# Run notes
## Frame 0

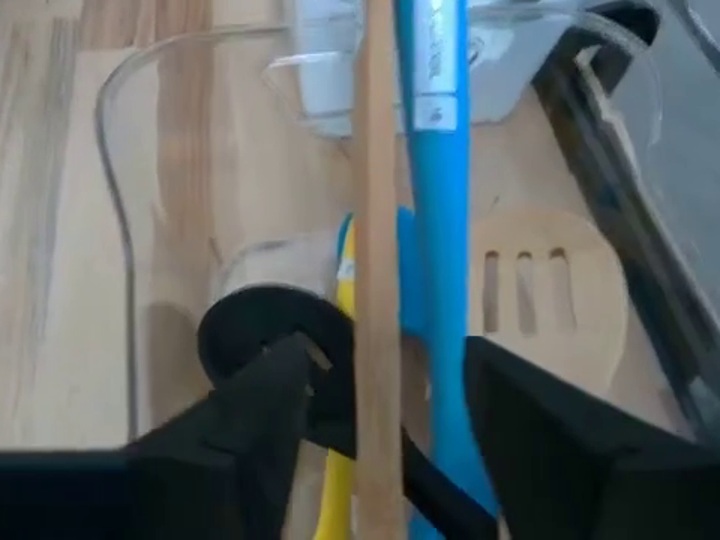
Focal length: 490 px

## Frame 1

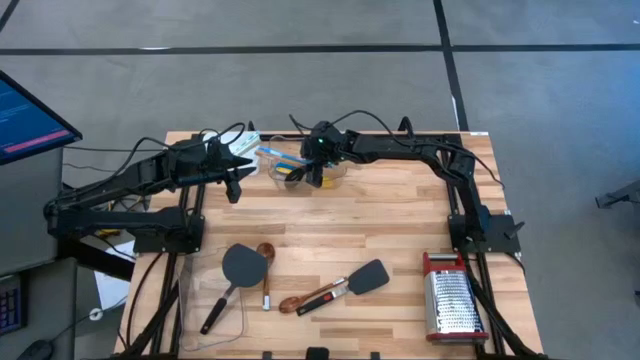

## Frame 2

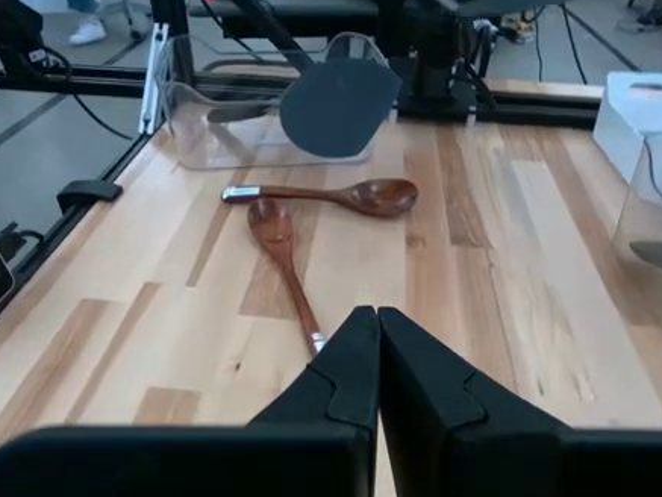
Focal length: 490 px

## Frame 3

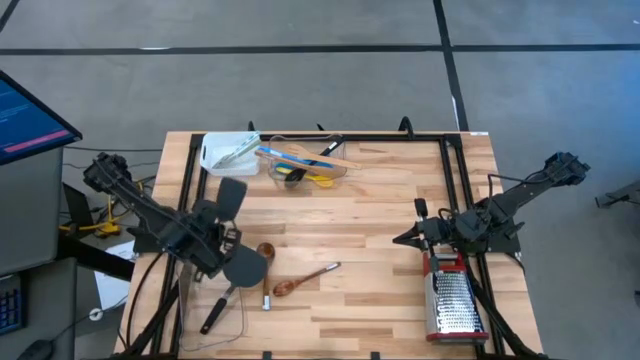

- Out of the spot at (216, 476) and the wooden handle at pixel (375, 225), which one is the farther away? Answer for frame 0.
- the wooden handle at pixel (375, 225)
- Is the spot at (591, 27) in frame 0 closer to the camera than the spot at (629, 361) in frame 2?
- yes
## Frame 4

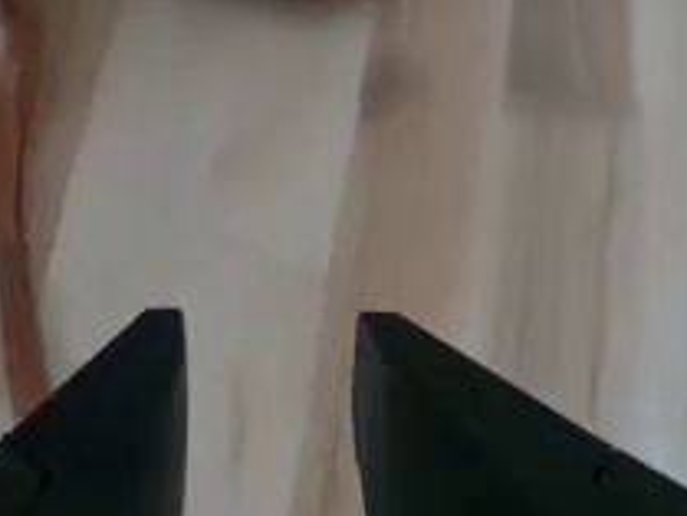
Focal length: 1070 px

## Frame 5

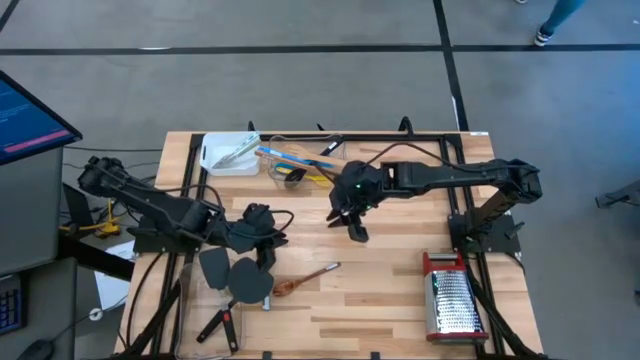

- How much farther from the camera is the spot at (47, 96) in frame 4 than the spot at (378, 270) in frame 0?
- 22.6 cm
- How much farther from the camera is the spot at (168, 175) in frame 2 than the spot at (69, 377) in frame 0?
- 36.0 cm
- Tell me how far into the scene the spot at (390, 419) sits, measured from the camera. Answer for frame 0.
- around 12.0 cm
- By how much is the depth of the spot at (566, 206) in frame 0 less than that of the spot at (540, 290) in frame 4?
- 5.9 cm
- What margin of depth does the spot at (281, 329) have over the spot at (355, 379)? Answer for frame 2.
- around 31.3 cm
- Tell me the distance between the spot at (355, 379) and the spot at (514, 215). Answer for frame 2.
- around 48.8 cm
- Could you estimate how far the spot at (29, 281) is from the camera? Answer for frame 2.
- around 41.4 cm
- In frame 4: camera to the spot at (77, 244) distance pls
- around 32.9 cm
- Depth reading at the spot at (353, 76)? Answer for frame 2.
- around 46.5 cm
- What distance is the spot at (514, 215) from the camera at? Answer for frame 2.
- around 51.6 cm
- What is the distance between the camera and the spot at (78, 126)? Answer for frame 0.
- around 25.8 cm
